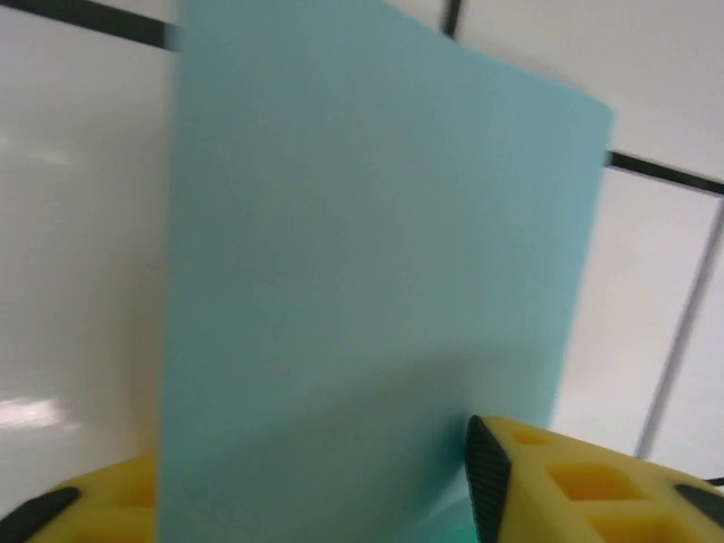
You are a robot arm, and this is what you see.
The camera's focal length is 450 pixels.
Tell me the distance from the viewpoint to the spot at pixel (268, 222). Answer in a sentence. The spot at pixel (268, 222) has a depth from the camera of 7.2 cm.
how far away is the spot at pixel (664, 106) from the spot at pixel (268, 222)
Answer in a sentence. The spot at pixel (268, 222) and the spot at pixel (664, 106) are 10.3 cm apart.
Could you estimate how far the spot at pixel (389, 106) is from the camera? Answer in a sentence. From the viewpoint of this photo, the spot at pixel (389, 106) is 8.0 cm away.
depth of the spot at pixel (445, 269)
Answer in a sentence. The spot at pixel (445, 269) has a depth from the camera of 9.2 cm.
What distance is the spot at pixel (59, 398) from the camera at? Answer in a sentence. The distance from the camera to the spot at pixel (59, 398) comes out to 7.8 cm.
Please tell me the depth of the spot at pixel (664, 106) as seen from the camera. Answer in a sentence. From the viewpoint of this photo, the spot at pixel (664, 106) is 11.0 cm away.
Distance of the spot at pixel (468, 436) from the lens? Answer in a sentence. Relative to the camera, the spot at pixel (468, 436) sits at a depth of 9.5 cm.
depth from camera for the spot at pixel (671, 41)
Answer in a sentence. In this image, the depth of the spot at pixel (671, 41) is roughly 10.5 cm.
